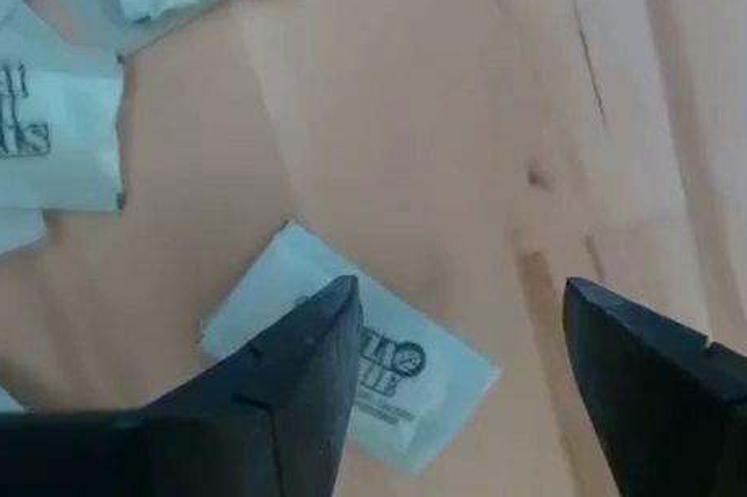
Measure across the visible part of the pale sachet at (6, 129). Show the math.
Real size: about 3.4 cm
Edge pixels: (4, 206), (9, 37)
Size in pixels = sqrt((9 - 4)^2 + (206 - 37)^2) = 169 px
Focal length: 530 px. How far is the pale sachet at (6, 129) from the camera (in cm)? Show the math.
Distance from the camera = focal length * real size / size in pixels = 530 * 3.4 / 169 = 10.7 cm
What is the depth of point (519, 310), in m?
0.12
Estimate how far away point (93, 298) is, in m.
0.12
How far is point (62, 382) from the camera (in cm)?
11.9
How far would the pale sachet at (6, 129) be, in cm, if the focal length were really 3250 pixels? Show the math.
Distance from the camera = focal length * real size / size in pixels = 3250 * 3.4 / 169 = 65.4 cm
